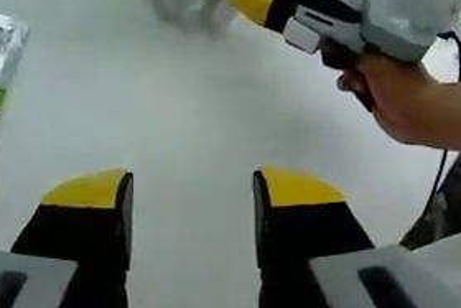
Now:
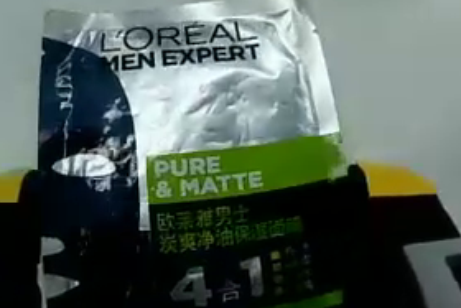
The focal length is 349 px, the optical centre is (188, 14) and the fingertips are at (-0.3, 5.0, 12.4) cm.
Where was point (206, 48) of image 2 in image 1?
out of view
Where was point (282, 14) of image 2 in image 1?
[13, 30]
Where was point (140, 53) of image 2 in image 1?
out of view
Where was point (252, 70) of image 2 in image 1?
out of view
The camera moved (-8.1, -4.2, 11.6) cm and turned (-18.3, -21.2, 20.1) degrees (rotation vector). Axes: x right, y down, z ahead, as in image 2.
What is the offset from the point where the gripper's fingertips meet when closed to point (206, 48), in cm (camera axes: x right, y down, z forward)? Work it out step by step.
Match in image 1: out of view, so can't triangulate
Estimated depth: about 14.7 cm
Right of the camera = (x - centre x) * depth / focal length = (206 - 188) * 14.7 / 349 = 0.8 cm
Down from the camera = (y - centre y) * depth / focal length = (48 - 14) * 14.7 / 349 = 1.4 cm
Offset = (right, down, depth) - fingertips = (0.8, 1.4, 14.7) - (-0.3, 5.0, 12.4) = (1.1, -3.6, 2.3) cm
Between the fingers? no
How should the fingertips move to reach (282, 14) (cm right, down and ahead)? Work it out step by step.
Match in image 1: (13, 30)
Lens distortion: too large to triangulate
Estimated depth: about 15.6 cm
Right of the camera = (x - centre x) * depth / focal length = (282 - 188) * 15.6 / 349 = 4.2 cm
Down from the camera = (y - centre y) * depth / focal length = (14 - 14) * 15.6 / 349 = 0.0 cm
Offset = (right, down, depth) - fingertips = (4.2, 0.0, 15.6) - (-0.3, 5.0, 12.4) = (4.5, -5.0, 3.2) cm
Between the fingers? no
